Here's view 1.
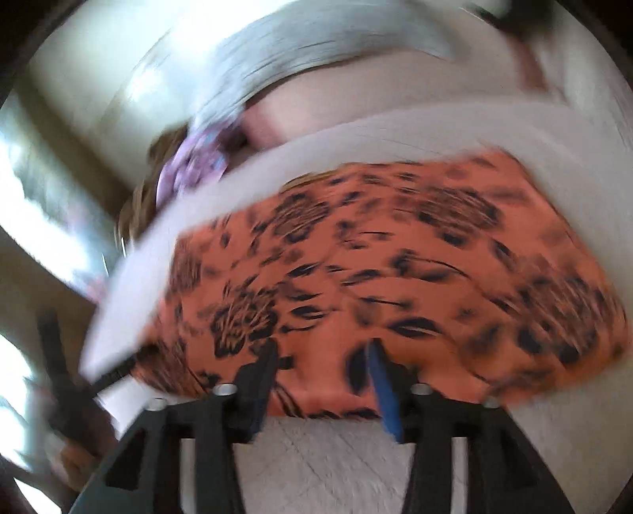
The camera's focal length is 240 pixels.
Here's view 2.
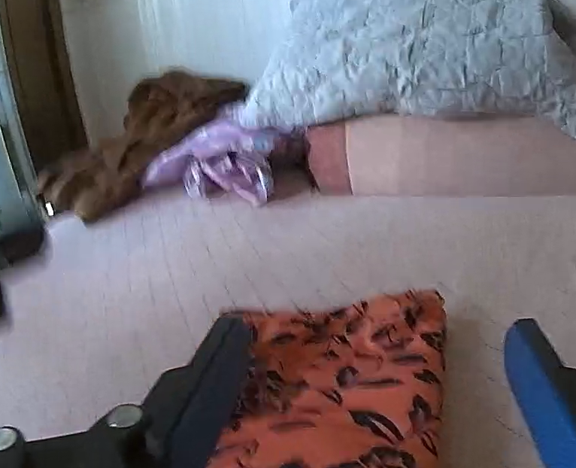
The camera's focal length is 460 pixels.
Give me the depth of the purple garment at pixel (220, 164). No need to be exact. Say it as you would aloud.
eight hundred sixty-six millimetres
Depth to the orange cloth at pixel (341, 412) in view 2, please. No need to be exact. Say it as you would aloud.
three hundred forty-five millimetres
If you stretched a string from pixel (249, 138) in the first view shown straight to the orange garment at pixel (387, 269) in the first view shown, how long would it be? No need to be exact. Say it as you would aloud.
six hundred three millimetres
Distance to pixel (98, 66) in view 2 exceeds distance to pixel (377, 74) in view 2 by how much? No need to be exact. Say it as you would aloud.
six hundred forty-five millimetres
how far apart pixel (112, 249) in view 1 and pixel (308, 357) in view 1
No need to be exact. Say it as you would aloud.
one thousand two hundred thirty-one millimetres
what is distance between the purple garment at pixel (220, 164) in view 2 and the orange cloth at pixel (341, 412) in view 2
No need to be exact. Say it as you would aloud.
six hundred ten millimetres
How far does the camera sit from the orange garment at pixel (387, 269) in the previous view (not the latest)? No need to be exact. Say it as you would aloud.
one hundred sixty millimetres
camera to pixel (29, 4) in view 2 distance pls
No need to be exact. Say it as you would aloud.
one thousand one hundred twenty-four millimetres
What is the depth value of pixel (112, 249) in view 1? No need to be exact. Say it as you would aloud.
eight hundred fifty millimetres
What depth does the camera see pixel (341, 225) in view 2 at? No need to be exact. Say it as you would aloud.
seven hundred forty-six millimetres
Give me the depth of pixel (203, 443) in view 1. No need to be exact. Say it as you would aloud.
fifty-two millimetres
